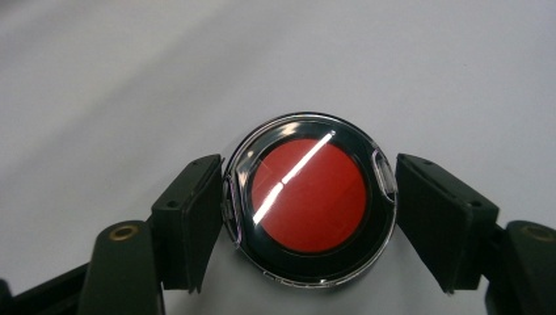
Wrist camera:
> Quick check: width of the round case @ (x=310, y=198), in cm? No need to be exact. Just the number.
5
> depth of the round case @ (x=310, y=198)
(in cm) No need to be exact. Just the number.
8
